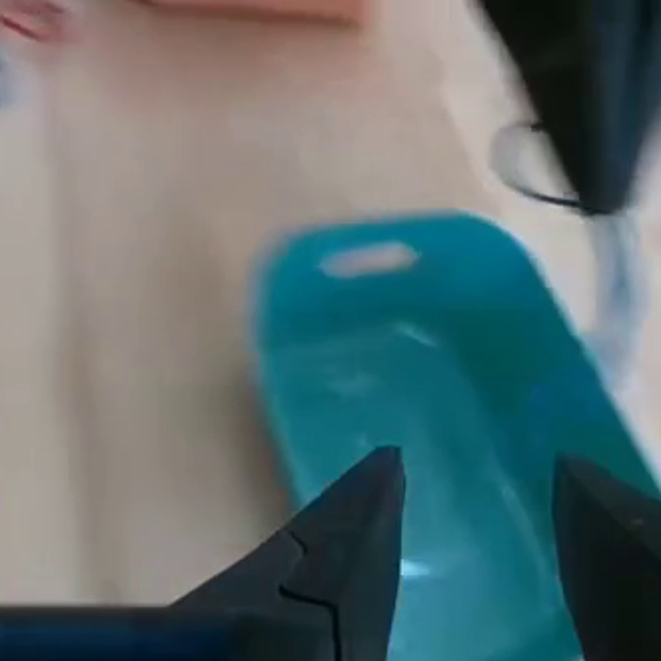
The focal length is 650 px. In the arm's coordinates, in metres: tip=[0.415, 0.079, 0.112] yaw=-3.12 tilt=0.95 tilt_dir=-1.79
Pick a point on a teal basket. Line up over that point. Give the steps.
Teal basket: at (426, 358)
Going straight down, the gripper lands at: (336, 611)
Gap right in the picture ≈ 0.029 m
Gap up in the picture ≈ 0.099 m
Picture right, in the arm's axes = (cos(yaw), sin(yaw)) = (cos(-3.12), sin(-3.12)) = (-1.000, -0.022)
Picture up, in the arm's axes = (-sin(yaw), cos(yaw)) = (0.022, -1.000)
Move = gap right × picture right + gap up × picture up = 0.029 × (-1.000, -0.022) + 0.099 × (0.022, -1.000) = (-0.027, -0.100) m
New position = tip + move = (0.415, 0.079) + (-0.027, -0.100) = (0.388, -0.021) m
Length of the move = √((-0.027)² + (-0.100)²) = 0.104 m
Lined up before moving (within 0.02 m)? 0.104 ≥ 0.02, so no
